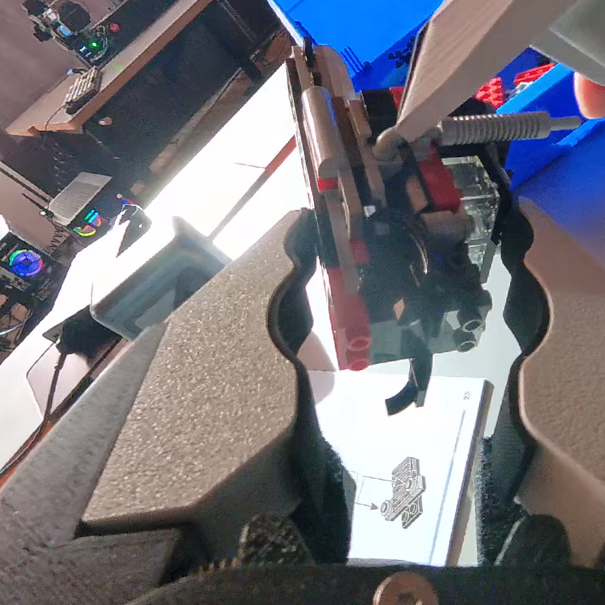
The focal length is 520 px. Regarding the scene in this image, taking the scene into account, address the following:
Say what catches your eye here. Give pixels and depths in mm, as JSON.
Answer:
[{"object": "instruction booklet", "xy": [416, 481], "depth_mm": 205}, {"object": "partly built lego model", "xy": [375, 278], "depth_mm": 113}]

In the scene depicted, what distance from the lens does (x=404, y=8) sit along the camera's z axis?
42.8 centimetres

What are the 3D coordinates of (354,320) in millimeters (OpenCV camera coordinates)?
(12, 3, 107)

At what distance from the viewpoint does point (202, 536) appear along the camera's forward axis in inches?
2.77

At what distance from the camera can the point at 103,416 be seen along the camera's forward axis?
0.08 meters

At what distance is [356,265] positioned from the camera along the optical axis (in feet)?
0.37

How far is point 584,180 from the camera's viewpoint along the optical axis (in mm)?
227

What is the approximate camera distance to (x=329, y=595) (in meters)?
0.06

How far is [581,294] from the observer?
0.289 feet

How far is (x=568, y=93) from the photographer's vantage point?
20.5cm
